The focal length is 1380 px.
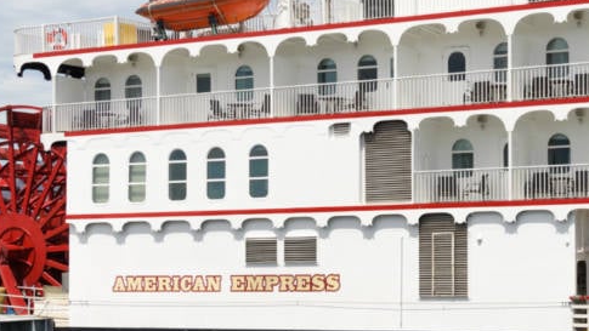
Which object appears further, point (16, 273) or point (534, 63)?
point (16, 273)

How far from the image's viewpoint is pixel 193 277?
97.2 ft

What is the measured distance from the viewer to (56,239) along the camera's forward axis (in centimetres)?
3796

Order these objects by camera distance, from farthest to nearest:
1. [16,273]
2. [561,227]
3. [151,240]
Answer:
1. [16,273]
2. [151,240]
3. [561,227]

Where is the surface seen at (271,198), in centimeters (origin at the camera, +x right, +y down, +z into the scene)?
(-47, 68, 2890)

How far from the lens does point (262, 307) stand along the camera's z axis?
28.6m

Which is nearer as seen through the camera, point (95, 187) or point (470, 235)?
point (470, 235)

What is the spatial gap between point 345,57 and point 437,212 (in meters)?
4.59

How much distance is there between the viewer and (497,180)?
2686 centimetres

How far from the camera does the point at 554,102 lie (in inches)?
1022

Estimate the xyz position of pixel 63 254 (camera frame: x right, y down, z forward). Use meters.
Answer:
(-6.15, 2.36, 37.80)

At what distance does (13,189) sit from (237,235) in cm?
1139

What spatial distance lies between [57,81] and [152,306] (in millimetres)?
6214

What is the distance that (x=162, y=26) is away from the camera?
3221 centimetres

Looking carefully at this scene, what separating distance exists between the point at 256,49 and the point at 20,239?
1089 centimetres

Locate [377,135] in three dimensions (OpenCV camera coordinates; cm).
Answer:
(168, -62, 2808)

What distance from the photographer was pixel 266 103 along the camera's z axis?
29934 mm

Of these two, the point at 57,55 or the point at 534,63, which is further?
the point at 57,55

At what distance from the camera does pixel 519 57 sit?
1082 inches

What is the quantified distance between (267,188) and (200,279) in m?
2.43

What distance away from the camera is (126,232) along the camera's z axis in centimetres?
3064

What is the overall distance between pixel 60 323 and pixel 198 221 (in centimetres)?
444

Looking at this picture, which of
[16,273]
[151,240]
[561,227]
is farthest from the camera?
[16,273]
